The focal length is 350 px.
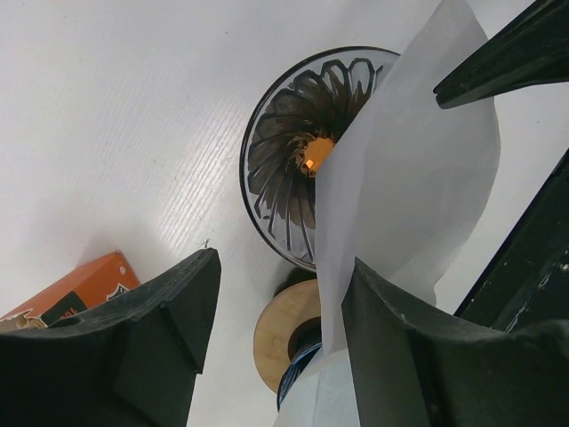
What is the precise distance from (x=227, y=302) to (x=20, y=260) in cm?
21.9

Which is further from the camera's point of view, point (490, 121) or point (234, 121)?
point (234, 121)

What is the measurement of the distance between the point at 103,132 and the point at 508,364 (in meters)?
0.378

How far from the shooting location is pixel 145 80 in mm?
333

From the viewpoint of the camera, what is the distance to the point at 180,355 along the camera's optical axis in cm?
10.0

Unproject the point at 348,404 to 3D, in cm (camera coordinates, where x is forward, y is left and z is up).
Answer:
(22.2, -3.8, -12.1)

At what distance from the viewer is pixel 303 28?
335mm

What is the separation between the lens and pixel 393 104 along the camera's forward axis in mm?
131

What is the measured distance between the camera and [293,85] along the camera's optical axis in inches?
6.06

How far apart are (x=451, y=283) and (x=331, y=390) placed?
0.843 feet

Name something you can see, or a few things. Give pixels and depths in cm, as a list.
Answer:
- coffee filter (409,196): 13.8 cm

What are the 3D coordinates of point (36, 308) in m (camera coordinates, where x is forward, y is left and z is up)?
(0.251, 0.183, -0.067)

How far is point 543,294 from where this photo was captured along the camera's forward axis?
422mm

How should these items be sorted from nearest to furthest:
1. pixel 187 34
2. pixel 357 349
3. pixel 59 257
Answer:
1. pixel 357 349
2. pixel 187 34
3. pixel 59 257

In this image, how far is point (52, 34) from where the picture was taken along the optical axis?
1.039 ft

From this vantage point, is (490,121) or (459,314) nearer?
(490,121)

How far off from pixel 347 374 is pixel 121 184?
0.279 m

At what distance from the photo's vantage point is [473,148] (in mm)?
133
